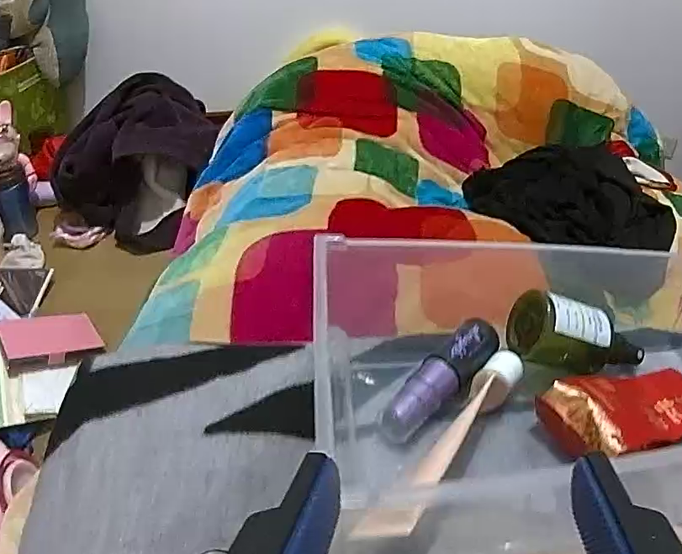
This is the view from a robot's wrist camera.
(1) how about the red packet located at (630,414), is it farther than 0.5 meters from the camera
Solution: no
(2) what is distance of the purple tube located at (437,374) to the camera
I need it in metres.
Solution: The distance between the lens and the purple tube located at (437,374) is 0.255 meters.
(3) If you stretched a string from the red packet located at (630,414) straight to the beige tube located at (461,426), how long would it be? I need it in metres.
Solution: distance from the red packet located at (630,414) to the beige tube located at (461,426) is roughly 0.093 meters
